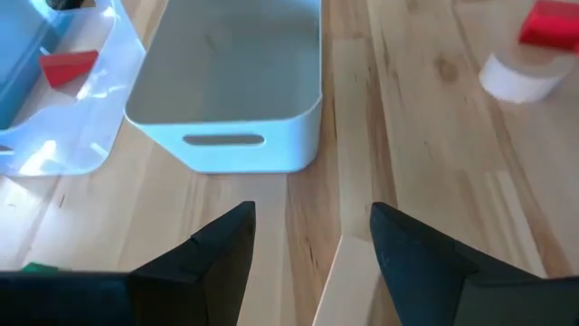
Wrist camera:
finger alignment to the red block located at (x=65, y=66) - Left 27.7 centimetres / up 4.8 centimetres.
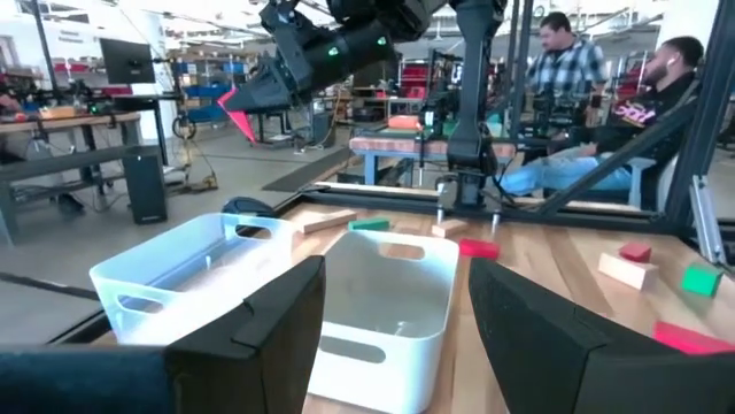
finger alignment to the red block located at (x=695, y=344) - Right 29.2 centimetres / down 17.9 centimetres.
